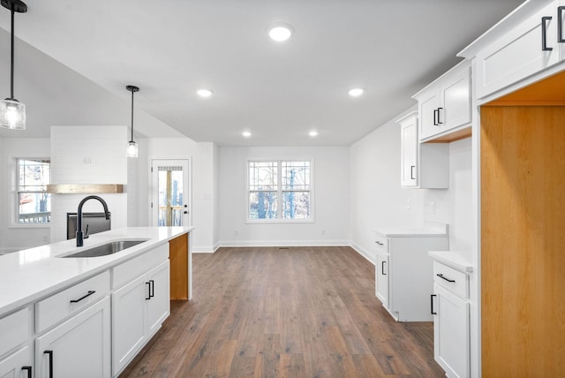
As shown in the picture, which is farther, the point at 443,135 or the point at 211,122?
the point at 211,122

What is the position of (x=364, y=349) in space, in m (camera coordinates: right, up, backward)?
(0.69, -1.35, -2.43)

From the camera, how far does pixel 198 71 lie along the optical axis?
2.60 meters

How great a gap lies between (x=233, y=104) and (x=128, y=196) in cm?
382

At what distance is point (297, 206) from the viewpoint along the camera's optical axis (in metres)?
7.20

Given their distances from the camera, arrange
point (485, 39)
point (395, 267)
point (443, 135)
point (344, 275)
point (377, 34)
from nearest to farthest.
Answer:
point (485, 39), point (377, 34), point (443, 135), point (395, 267), point (344, 275)

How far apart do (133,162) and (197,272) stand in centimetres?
308

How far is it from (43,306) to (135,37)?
69.0 inches

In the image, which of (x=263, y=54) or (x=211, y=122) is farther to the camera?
(x=211, y=122)

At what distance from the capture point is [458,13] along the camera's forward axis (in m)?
1.76

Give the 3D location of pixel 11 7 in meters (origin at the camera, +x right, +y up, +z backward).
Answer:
(-1.57, 1.05, -1.67)

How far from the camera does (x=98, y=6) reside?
5.57ft

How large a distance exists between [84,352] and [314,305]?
236 centimetres

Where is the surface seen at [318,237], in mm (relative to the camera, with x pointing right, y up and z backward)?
(882, -1186, -7125)

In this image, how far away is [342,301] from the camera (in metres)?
3.49

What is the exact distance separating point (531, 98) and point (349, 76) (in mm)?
1469

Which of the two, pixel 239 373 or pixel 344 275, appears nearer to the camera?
pixel 239 373

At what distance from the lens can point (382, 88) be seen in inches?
121

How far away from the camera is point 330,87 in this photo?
120 inches

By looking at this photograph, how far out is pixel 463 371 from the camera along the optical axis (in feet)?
6.03

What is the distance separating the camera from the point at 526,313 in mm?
1665

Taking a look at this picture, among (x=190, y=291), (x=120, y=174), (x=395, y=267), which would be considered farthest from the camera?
(x=120, y=174)

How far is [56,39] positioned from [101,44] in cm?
29
